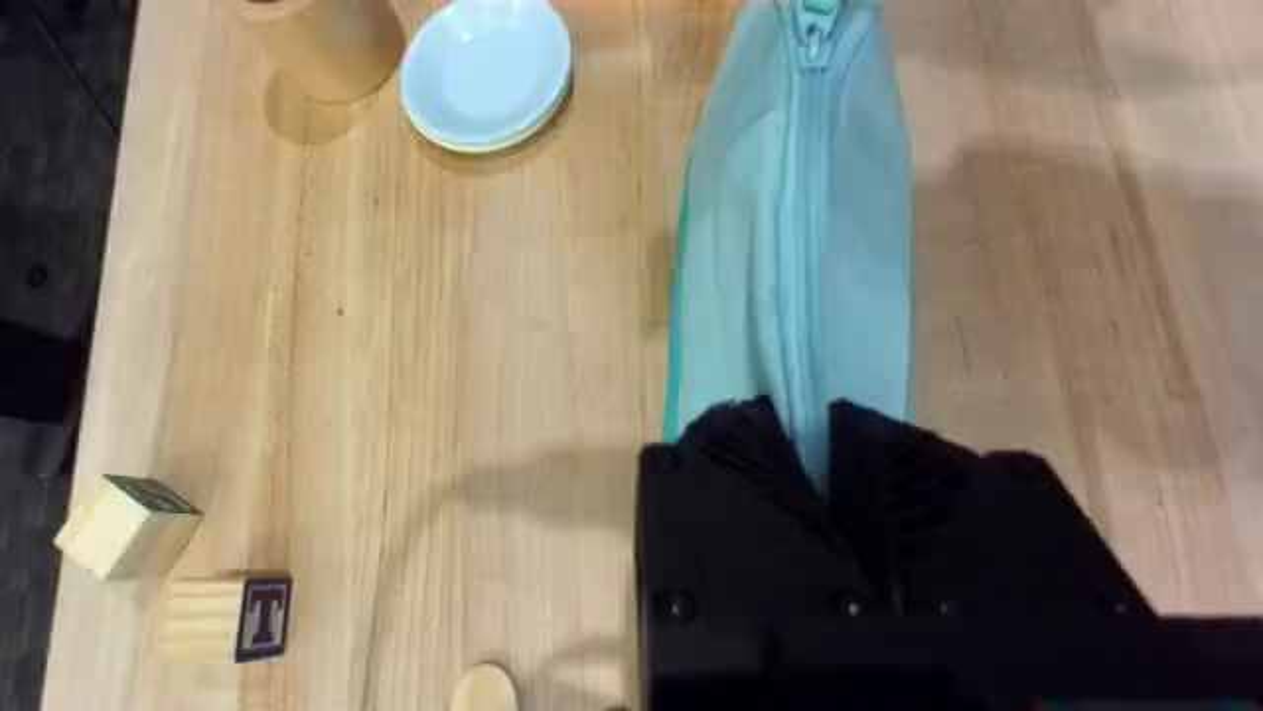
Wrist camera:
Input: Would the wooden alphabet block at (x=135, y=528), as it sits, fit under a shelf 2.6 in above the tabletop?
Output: Yes
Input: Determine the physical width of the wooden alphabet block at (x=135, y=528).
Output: 1.5 in
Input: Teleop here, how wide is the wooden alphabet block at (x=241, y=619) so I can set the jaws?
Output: 1.1 in
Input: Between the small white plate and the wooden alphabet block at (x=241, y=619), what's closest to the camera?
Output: The wooden alphabet block
